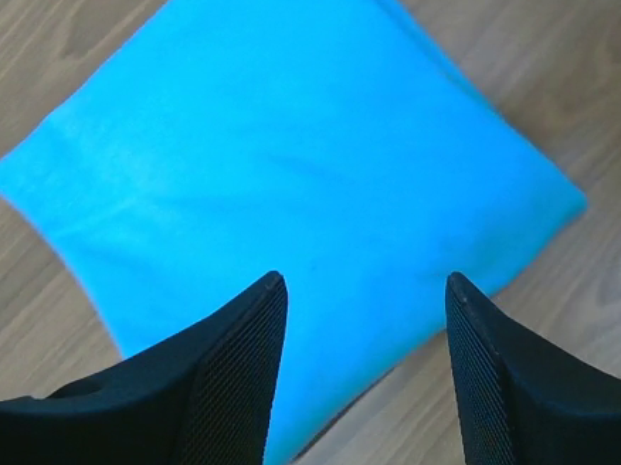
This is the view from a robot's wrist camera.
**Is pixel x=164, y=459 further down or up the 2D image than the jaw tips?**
down

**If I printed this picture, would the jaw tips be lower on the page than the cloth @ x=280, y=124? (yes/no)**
yes

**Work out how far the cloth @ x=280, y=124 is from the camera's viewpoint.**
24.7 centimetres

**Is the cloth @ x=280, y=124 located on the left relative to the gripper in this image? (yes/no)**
yes

